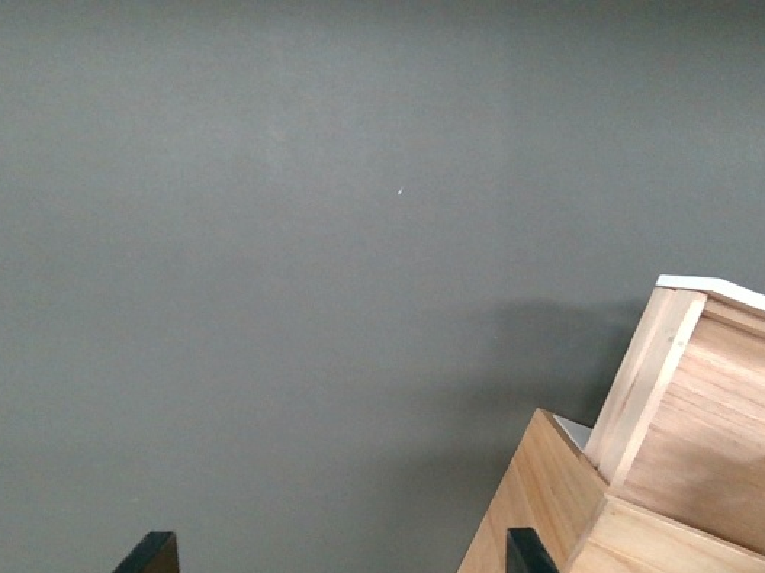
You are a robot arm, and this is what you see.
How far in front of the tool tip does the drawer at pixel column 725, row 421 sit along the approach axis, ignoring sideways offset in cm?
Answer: That'd be 27.0cm.
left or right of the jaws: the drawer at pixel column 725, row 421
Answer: Right, no doubt.
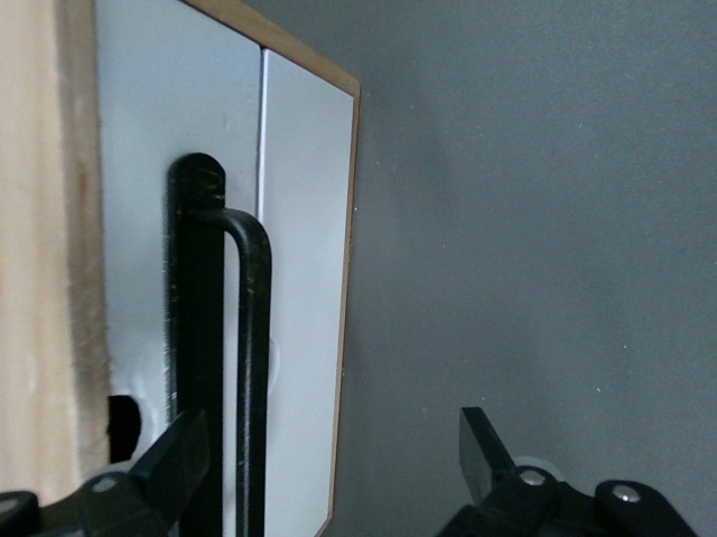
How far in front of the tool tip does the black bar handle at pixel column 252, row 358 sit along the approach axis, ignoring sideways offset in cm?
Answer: That'd be 0.7cm.
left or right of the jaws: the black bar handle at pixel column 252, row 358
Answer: Left, no doubt.
